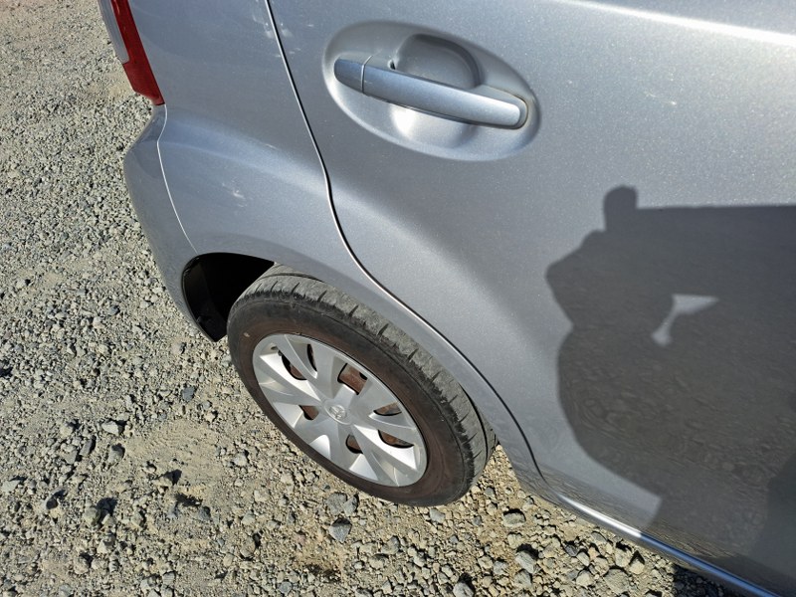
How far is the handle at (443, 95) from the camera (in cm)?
55.1
